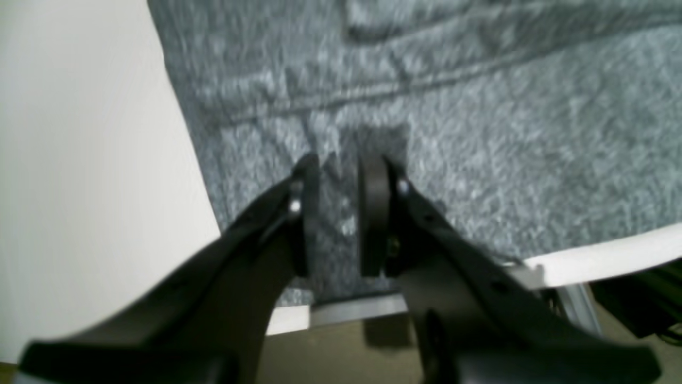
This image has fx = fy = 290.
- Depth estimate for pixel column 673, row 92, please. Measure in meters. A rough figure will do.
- 0.11m
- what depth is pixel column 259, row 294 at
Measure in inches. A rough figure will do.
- 3in
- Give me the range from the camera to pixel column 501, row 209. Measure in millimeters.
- 140mm
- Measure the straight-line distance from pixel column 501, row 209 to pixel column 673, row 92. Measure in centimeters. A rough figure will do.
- 8cm
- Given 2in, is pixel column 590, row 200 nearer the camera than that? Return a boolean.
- false
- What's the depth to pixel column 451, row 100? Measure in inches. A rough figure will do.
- 6in
